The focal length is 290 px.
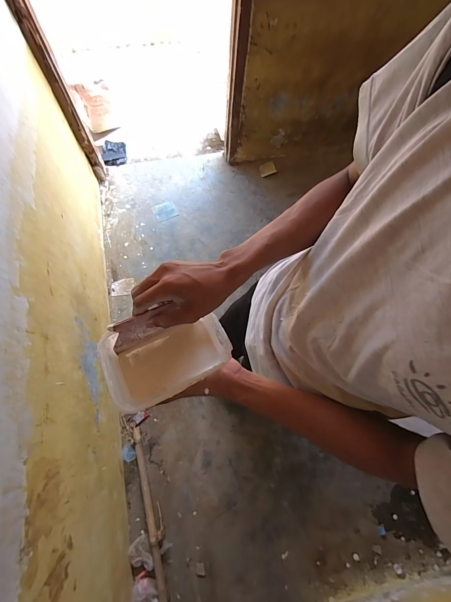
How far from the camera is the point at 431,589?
3.669 ft

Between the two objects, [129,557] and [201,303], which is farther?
[129,557]

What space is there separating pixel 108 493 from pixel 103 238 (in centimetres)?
123.0

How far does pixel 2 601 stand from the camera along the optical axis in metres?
0.539

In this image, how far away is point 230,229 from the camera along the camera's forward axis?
172.1cm

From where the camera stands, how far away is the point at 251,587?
1187mm

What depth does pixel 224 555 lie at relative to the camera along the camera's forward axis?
4.024 feet

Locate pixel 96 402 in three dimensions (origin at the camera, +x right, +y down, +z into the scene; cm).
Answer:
(-51.7, 40.7, 117.2)

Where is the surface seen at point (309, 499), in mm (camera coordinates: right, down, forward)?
(373, 877, 1292)

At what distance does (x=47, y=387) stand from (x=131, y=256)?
37.50 inches

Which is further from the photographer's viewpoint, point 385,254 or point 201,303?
point 201,303

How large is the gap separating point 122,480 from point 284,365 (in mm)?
1181

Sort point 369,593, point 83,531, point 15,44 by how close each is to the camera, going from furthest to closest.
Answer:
point 369,593 → point 15,44 → point 83,531

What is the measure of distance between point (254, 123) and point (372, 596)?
2258mm

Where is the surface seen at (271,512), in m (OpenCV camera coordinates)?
(0.204, 0.924, 1.278)

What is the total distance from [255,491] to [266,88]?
193.0 centimetres

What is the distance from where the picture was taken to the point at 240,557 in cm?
122.4

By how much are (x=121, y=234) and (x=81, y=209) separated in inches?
11.70

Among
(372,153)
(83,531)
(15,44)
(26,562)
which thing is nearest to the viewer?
(372,153)

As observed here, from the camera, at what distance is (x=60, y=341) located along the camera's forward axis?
3.088 feet

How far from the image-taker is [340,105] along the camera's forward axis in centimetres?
164.1

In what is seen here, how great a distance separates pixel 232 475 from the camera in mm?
1324

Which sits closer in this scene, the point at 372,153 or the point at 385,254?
the point at 385,254
